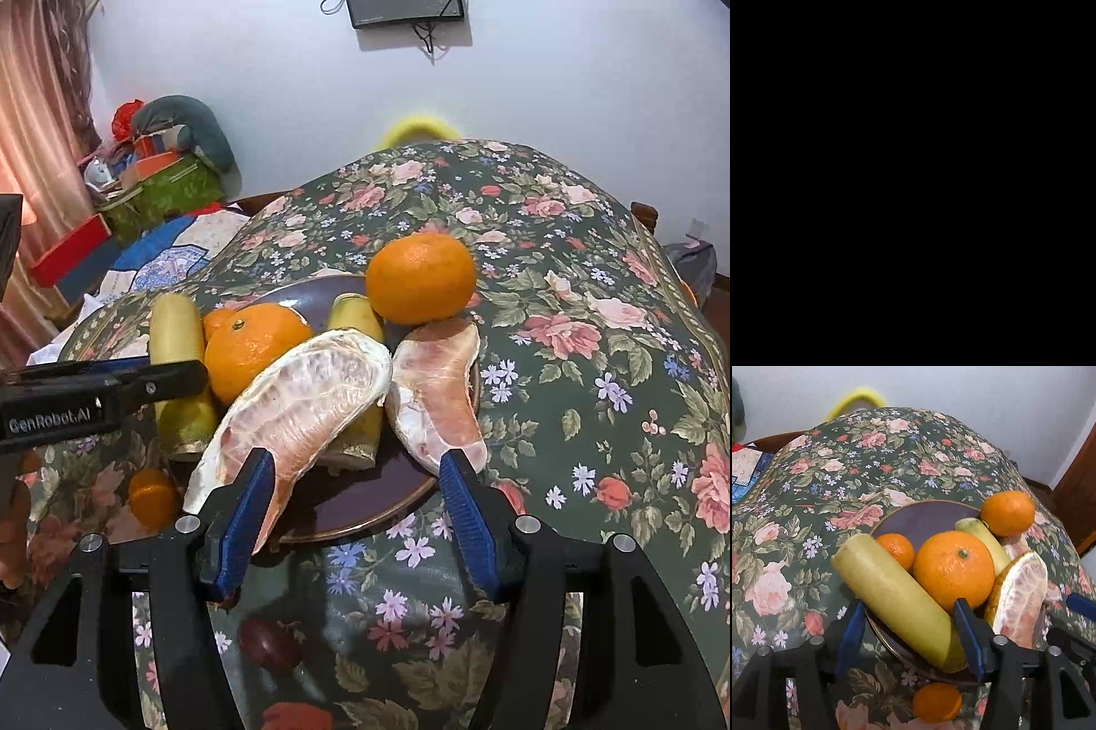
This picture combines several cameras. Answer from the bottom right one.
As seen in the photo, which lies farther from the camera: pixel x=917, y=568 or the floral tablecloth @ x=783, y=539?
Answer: floral tablecloth @ x=783, y=539
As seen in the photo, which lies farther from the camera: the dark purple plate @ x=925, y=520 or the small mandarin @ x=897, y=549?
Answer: dark purple plate
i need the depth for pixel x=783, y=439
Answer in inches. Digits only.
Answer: 21.1
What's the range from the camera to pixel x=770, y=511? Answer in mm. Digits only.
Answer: 184
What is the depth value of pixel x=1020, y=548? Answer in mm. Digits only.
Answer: 197
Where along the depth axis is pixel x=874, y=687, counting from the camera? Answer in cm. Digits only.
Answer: 11.0
